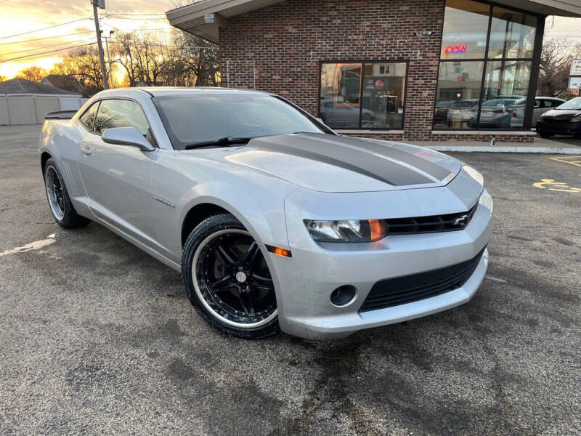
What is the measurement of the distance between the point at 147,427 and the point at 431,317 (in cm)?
188

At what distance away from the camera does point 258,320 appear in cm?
243

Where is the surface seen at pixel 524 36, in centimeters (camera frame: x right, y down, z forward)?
(680, -526, 1239)

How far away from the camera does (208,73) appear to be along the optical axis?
40125 millimetres

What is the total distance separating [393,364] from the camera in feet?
7.72

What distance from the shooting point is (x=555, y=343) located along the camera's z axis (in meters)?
2.57

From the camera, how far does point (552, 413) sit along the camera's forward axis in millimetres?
1987

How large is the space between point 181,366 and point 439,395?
1348mm

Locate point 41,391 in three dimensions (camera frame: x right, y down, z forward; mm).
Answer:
(-1238, 859, 2117)

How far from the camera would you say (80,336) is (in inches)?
102

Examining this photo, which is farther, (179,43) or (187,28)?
(179,43)

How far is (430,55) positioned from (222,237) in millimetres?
11561

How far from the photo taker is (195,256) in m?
2.56

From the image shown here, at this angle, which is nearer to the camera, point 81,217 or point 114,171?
point 114,171

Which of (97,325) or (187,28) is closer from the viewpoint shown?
(97,325)

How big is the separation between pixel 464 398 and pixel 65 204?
4118 mm

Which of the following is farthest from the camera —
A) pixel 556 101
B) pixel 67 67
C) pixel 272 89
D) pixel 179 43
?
pixel 67 67

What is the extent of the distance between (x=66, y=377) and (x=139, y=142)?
154cm

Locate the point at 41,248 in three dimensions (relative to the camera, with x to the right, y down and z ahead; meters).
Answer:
(-2.41, 0.30, 4.12)

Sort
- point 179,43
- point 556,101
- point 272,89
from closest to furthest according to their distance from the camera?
point 272,89, point 556,101, point 179,43

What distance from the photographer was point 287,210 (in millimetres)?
2102

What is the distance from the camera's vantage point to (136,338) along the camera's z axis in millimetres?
2596

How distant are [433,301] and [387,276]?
40 cm
